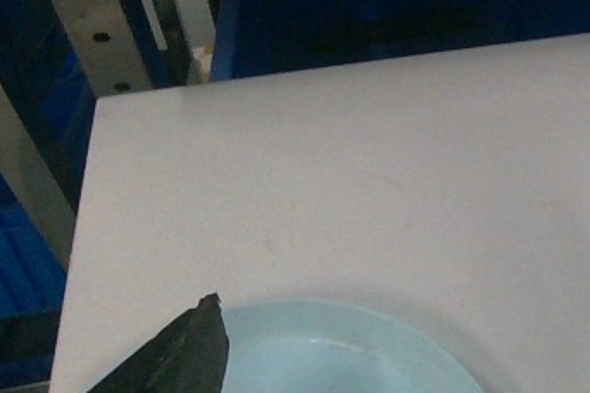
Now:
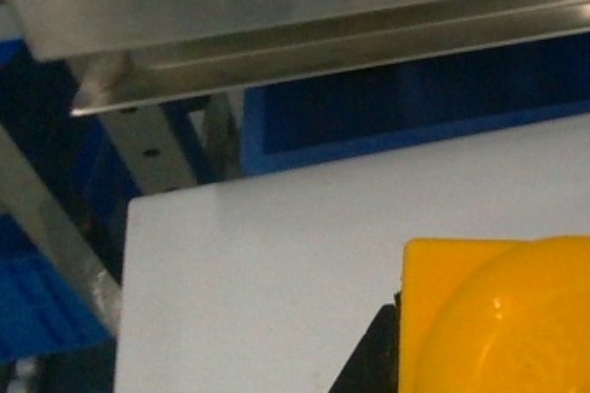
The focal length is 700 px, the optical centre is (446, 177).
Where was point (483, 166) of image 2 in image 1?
[441, 84]
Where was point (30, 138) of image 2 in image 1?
[2, 60]
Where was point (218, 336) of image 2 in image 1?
[176, 216]
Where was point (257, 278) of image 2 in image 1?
[218, 169]
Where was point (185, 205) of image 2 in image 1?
[151, 109]
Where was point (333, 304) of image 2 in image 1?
[290, 192]
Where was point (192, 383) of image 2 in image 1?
[148, 254]
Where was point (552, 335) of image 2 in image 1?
out of view
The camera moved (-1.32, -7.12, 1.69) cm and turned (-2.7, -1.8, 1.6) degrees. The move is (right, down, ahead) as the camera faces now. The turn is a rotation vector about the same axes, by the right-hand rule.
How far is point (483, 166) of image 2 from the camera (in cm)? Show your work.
Same point in image 1: (441, 84)
Lens distortion: small
Corrected for the turn = (441, 84) rotated by (2.7, 1.8, -1.6) degrees = (460, 50)
Shift in y = 50 - 166 = -116 px
Pixels from centre = 50 - 177 = -127 px
Depth = (focal length * move down - pixels from centre * move ahead) / shift = (700 * (-7.12) - (-127) * 1.69) / (-116) = (-4984 - (-214.63)) / (-116) = -4769.37 / (-116) = 41.1 cm
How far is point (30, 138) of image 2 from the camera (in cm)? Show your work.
Same point in image 1: (2, 60)
Lens distortion: small
Corrected for the turn = (2, 60) rotated by (2.7, 1.8, -1.6) degrees = (25, 40)
Shift in y = 40 - 138 = -98 px
Pixels from centre = 40 - 177 = -137 px
Depth = (focal length * move down - pixels from centre * move ahead) / shift = (700 * (-7.12) - (-137) * 1.69) / (-98) = (-4984 - (-231.53)) / (-98) = -4752.47 / (-98) = 48.5 cm
